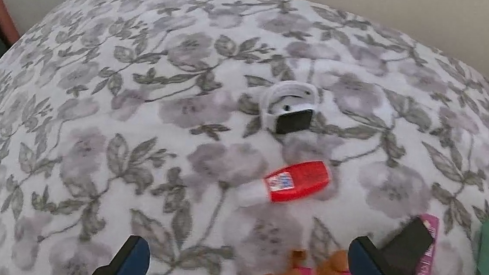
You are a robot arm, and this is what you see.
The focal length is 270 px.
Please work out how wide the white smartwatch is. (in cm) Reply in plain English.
About 5.2 cm.

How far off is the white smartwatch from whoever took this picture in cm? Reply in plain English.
It's roughly 23.2 cm from the lens.

